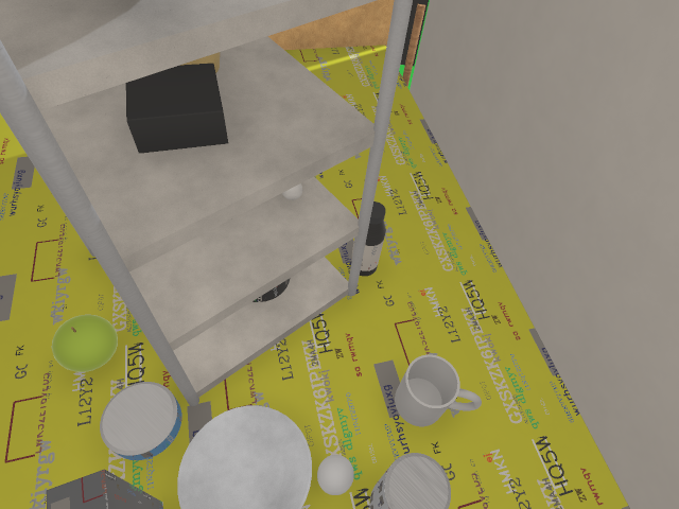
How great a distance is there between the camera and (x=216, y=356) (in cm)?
61.2

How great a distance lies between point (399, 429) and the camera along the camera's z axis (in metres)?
0.59

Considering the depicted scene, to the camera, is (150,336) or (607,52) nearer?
(150,336)

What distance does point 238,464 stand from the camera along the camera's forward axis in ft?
1.81

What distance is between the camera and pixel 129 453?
0.53 meters

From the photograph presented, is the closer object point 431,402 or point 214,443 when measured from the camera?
point 214,443

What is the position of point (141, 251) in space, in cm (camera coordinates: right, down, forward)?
(-14.8, -0.2, 35.0)

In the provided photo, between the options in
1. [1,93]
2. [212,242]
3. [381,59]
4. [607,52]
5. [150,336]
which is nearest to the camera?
[1,93]

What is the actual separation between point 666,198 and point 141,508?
0.68 metres

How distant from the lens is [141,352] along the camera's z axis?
2.060 ft

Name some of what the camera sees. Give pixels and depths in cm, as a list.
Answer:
- box (176, 109): 38.7 cm
- plate (246, 462): 55.3 cm
- ball (335, 474): 51.6 cm
- mug (432, 390): 61.8 cm

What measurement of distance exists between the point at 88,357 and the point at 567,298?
2.345 feet

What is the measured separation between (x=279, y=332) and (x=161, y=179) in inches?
12.15

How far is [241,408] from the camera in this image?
57.1cm

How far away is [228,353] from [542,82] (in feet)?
2.11

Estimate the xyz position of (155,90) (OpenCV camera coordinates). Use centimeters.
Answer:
(-15.7, -14.0, 39.9)

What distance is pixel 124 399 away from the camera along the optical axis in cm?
55.7

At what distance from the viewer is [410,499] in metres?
0.43
